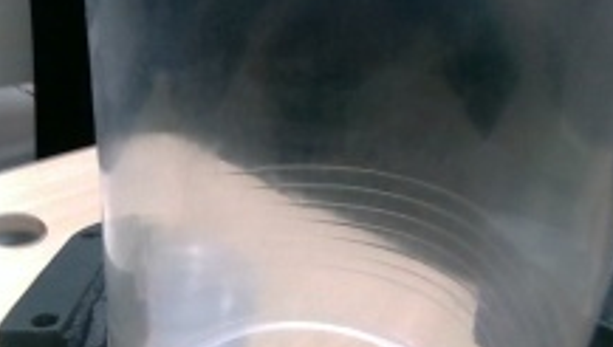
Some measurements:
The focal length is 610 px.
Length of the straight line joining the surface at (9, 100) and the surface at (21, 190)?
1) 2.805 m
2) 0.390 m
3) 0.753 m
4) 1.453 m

4)

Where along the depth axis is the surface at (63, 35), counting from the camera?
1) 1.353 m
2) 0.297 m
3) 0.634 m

1)

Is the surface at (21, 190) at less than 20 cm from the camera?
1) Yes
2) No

2)

